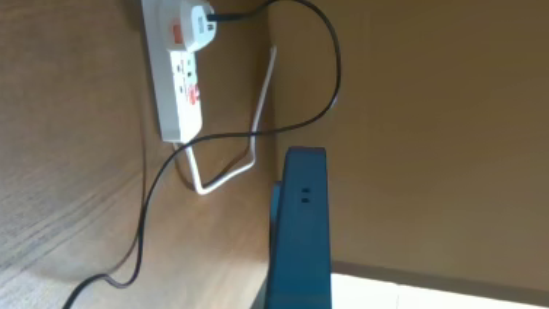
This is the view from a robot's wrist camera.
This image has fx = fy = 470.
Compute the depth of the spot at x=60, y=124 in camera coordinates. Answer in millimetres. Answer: It's about 385 millimetres away.
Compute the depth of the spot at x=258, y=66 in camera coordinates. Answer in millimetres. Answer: It's about 826 millimetres away.
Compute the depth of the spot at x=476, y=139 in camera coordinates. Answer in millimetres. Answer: It's about 815 millimetres away.
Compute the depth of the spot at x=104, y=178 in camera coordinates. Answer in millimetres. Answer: It's about 441 millimetres away.
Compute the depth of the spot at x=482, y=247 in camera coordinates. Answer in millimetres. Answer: It's about 880 millimetres away.
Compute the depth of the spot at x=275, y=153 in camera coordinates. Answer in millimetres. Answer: It's about 957 millimetres away.
